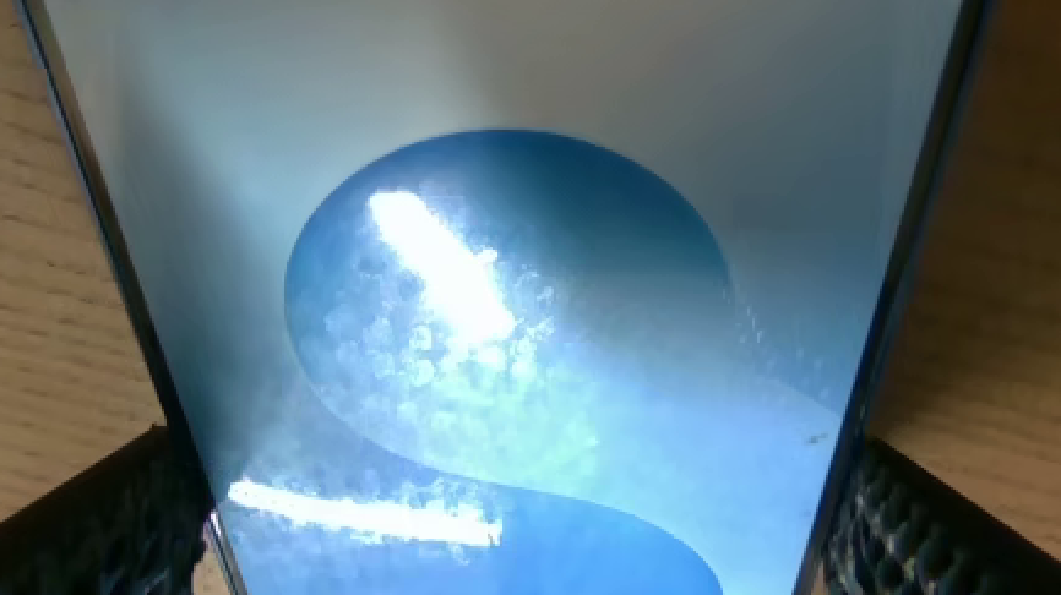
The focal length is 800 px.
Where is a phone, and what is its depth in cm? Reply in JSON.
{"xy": [503, 28], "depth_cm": 6.8}
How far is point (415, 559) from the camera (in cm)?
9.9
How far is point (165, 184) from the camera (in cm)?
7.6
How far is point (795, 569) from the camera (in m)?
0.098
